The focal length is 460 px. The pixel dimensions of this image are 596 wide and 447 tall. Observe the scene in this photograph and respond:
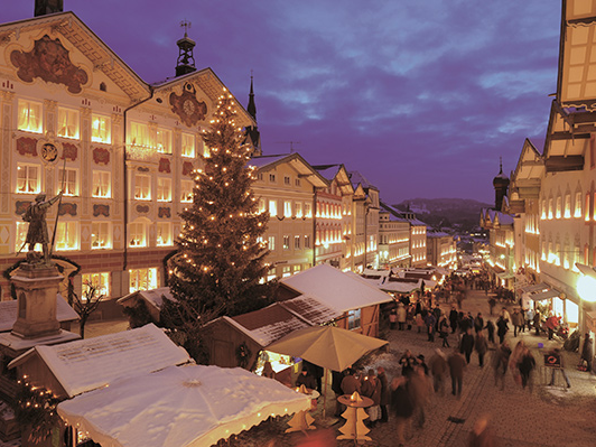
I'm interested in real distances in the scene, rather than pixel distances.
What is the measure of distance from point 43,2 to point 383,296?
74.9 ft

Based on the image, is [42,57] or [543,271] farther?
[543,271]

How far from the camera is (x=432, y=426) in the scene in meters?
11.5

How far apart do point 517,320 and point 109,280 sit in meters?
21.5

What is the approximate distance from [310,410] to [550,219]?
810 inches

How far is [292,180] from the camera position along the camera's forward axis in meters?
36.9

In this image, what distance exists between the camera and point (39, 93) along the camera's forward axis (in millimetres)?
21512

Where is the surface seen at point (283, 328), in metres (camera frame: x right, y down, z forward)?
(-0.45, 3.33, 14.38)

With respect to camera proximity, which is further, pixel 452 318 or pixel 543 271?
pixel 543 271

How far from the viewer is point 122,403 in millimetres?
6585

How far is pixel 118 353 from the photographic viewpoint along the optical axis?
9.74 m

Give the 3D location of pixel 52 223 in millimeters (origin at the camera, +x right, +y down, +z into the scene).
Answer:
(-11925, -1, 21760)

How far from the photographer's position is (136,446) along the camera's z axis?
18.8 ft

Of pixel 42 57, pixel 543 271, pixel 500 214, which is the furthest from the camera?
pixel 500 214

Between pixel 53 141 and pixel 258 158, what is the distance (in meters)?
16.6

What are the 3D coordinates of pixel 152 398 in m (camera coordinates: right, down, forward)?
(-2.13, 2.56, 6.62)

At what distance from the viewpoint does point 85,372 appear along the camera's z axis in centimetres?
880

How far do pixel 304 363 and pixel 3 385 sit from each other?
8.00 m

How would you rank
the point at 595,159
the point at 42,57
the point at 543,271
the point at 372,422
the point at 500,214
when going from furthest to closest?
the point at 500,214 → the point at 543,271 → the point at 42,57 → the point at 595,159 → the point at 372,422

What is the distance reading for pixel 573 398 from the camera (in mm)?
13617

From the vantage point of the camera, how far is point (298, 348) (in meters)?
11.5

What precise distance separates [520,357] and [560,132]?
10.4 metres

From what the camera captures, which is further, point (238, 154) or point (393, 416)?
point (238, 154)
